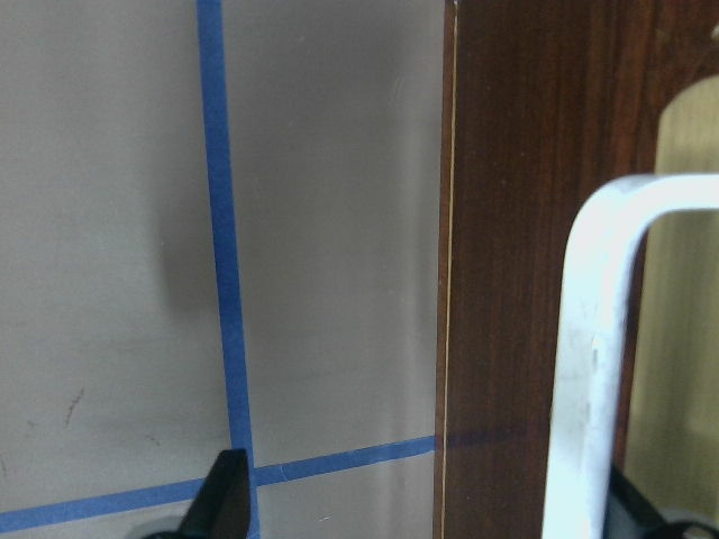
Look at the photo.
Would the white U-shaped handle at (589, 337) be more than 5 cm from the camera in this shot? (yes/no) Yes
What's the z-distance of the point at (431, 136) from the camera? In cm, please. Around 25.5 cm
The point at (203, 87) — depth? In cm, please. Around 22.1 cm
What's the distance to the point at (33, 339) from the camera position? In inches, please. Around 8.6 in
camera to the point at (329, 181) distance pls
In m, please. Around 0.244 m
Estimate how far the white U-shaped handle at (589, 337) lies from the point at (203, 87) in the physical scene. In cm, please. Around 18.2 cm
